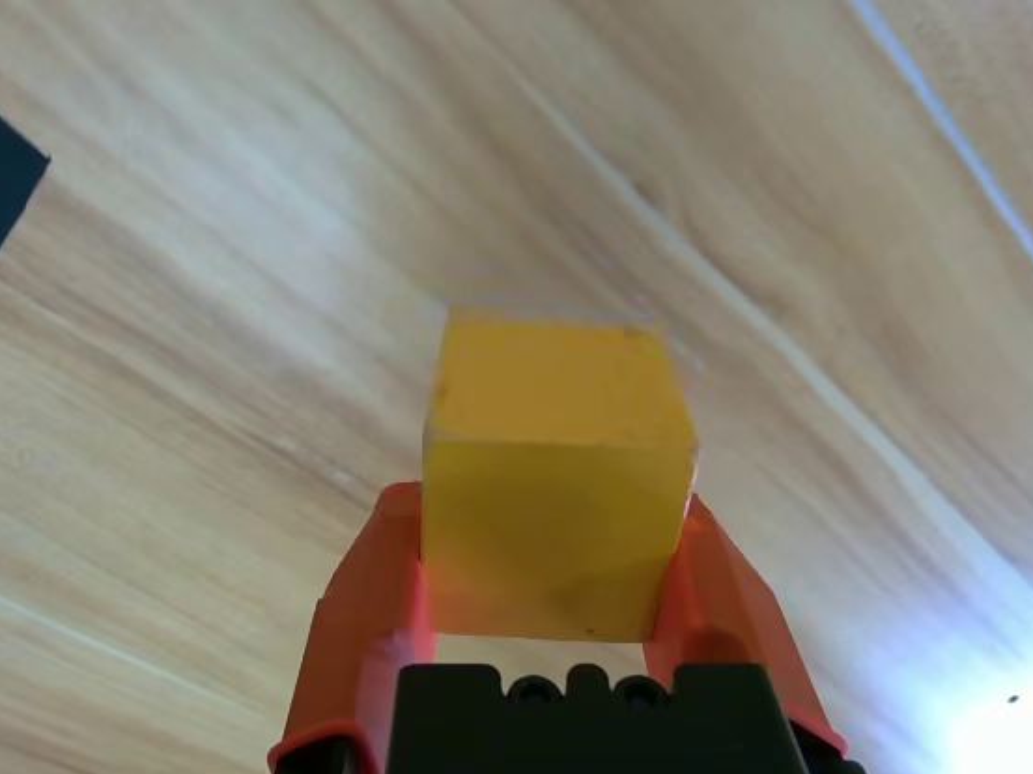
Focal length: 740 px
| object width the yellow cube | 4.2 cm |
